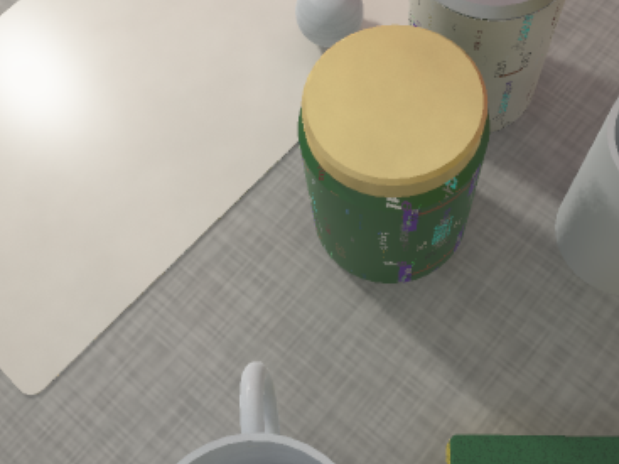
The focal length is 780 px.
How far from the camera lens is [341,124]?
316mm

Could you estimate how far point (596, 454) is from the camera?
34.4cm

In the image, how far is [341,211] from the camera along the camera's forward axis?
33.8 cm

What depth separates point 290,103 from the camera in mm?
457

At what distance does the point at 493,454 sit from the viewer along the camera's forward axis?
1.140 ft

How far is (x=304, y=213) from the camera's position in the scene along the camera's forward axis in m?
0.432

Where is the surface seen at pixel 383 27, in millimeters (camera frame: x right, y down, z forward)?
(31, -86, 332)

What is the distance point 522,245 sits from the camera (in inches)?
16.29

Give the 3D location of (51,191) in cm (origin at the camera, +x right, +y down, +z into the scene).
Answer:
(-14.8, -2.3, 44.8)

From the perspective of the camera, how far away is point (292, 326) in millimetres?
407

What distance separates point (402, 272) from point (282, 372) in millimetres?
80
